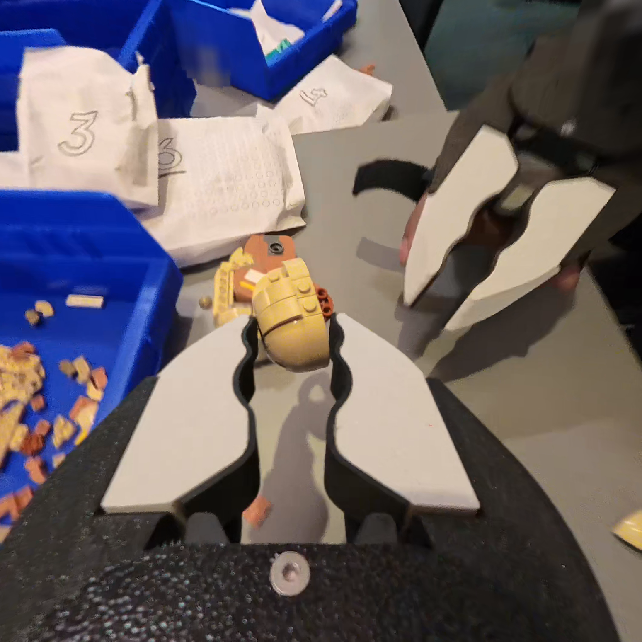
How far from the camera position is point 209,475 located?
0.206 ft

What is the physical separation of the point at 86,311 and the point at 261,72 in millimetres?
423

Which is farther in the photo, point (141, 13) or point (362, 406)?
point (141, 13)

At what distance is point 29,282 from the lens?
264 millimetres

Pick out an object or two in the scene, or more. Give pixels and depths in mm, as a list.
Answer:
- tan rounded lego assembly (293,318): 122 mm
- blue bin (134,227): 210 mm

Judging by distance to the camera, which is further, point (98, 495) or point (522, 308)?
point (522, 308)

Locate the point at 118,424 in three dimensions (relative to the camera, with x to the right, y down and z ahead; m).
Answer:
(-0.047, 0.024, 0.072)

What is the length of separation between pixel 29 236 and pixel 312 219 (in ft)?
0.72

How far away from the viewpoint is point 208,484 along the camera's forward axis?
0.06 meters

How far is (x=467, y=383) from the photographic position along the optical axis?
23.7 cm

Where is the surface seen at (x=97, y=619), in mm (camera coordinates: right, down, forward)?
(-30, 40, 39)

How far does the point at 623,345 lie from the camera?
0.25m

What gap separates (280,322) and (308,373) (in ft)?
0.42

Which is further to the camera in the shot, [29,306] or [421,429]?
[29,306]

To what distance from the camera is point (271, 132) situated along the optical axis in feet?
1.03

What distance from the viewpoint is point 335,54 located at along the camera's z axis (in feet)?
1.95

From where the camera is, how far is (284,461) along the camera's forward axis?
213 mm

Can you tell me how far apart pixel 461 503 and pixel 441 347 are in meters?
0.20
